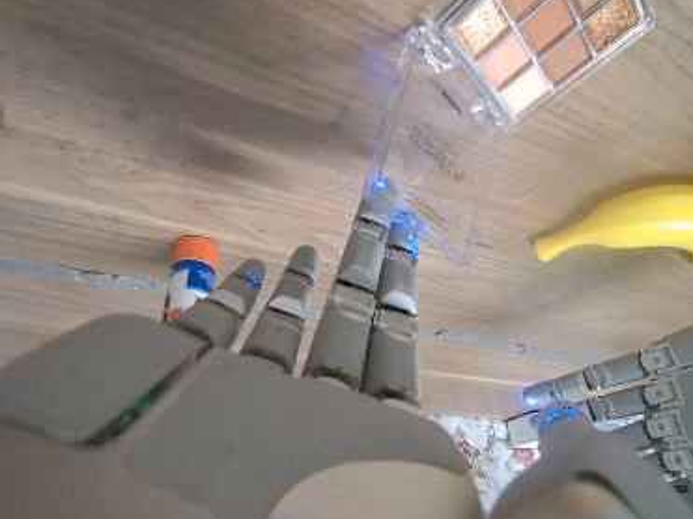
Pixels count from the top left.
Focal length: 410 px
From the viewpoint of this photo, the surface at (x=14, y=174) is 224 millimetres away.
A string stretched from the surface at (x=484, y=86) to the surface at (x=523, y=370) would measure 433 millimetres.
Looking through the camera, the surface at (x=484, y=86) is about 187 millimetres away.
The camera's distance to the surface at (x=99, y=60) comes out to 179 millimetres.
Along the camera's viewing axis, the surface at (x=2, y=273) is 293 millimetres out.
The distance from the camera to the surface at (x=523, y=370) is 527 millimetres.
